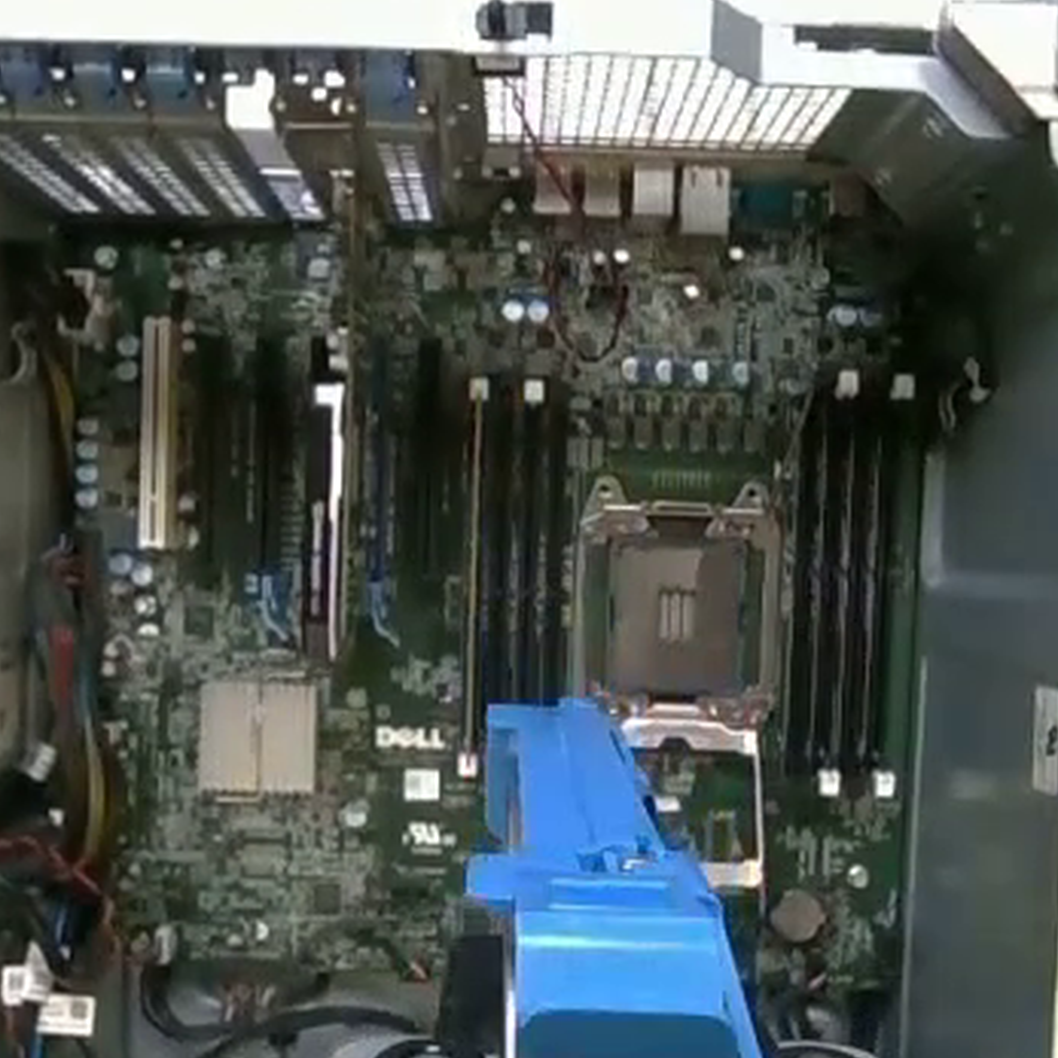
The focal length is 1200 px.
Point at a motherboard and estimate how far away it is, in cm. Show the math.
Location: (410, 480)
Edge pixels: (101, 606), (912, 585)
Span in the image = sqrt((912 - 101)**2 + (606 - 585)**2) = 811 px
Physical span ~ 31.0 cm
Depth = focal length * physical span / span in the image = 1200 * 31.0 / 811 = 45.9 cm
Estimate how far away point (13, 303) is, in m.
0.412
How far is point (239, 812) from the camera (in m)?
0.463
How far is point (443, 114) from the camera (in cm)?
34.2
